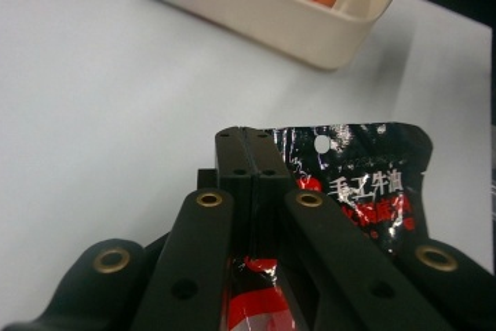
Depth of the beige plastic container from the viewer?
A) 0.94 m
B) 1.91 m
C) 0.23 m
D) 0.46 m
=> C
